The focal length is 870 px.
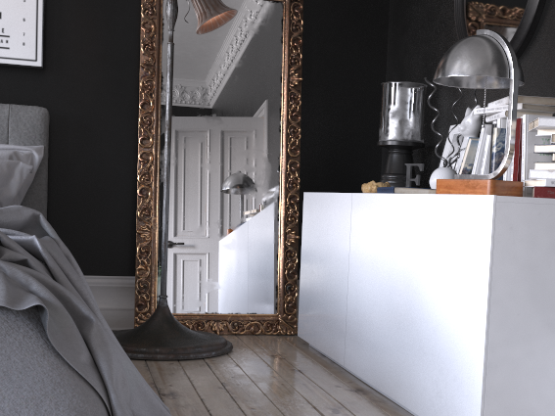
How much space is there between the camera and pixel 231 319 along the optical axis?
5.27m

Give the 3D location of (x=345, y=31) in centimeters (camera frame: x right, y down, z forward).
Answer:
(44, -112, 563)

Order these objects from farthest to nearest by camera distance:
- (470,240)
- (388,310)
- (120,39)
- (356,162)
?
1. (356,162)
2. (120,39)
3. (388,310)
4. (470,240)

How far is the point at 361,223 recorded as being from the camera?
13.1 ft

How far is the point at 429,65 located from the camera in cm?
498

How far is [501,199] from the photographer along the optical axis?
2.71 meters

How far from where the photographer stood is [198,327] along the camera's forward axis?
5.24 meters

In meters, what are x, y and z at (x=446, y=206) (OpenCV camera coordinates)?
(0.60, -0.01, 3.05)

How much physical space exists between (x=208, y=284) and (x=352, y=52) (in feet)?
5.75

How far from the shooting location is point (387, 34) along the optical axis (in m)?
5.69

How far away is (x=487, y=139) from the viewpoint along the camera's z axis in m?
3.46

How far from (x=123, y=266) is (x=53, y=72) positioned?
1.20 metres

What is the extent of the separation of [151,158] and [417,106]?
1601 mm

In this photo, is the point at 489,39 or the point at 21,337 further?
the point at 489,39

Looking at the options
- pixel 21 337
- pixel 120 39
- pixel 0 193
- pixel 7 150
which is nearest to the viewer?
pixel 21 337

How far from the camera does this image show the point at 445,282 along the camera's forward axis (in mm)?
3027

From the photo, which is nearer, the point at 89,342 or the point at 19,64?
the point at 89,342

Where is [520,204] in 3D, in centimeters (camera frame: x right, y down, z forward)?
(77, -1, 272)

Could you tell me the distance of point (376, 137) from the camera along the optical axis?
18.7ft

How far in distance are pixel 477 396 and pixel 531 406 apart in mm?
186

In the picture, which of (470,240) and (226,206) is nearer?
(470,240)

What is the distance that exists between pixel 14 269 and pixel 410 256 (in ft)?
4.87

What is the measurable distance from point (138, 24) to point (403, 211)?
255 centimetres
